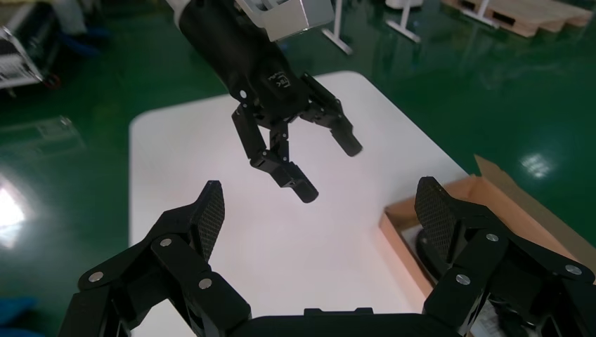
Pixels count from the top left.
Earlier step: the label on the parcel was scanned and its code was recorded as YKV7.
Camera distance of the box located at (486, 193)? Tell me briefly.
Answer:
Around 50.2 cm.
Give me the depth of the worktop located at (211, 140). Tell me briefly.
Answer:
Roughly 62.9 cm.
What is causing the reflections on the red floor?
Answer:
The floor is green, not red.
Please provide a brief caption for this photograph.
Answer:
Robotic grippers at a white table
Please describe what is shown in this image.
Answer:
A black robotic gripper hangs over a white table with an open cardboard box at its side, while the black jaws of another gripper frame the view from below, above a glossy green floor.
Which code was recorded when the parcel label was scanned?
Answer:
The recorded code was YKV7.
